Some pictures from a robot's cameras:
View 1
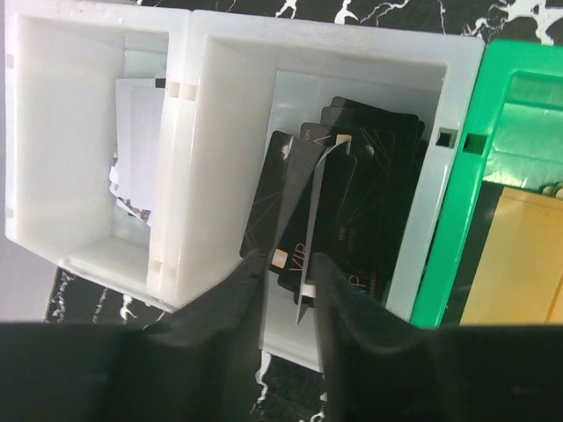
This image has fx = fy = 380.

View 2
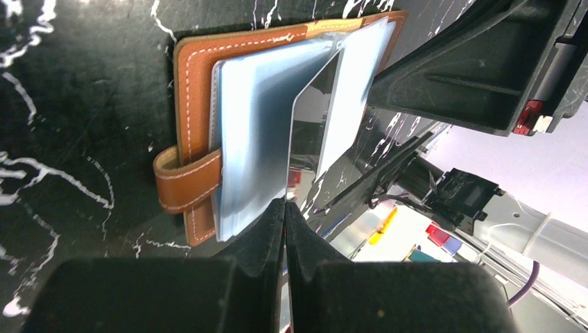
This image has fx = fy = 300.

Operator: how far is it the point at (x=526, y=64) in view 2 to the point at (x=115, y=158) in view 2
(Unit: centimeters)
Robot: 19.7
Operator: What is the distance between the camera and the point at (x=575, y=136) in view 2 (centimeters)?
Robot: 56.9
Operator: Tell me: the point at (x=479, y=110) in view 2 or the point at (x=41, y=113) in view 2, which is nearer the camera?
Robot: point at (x=41, y=113) in view 2
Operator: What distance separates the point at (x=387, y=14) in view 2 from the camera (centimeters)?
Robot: 16.9
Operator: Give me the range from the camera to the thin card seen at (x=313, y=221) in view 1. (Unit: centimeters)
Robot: 23.0
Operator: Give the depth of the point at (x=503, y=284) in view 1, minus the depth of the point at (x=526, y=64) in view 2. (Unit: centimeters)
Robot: 3.3
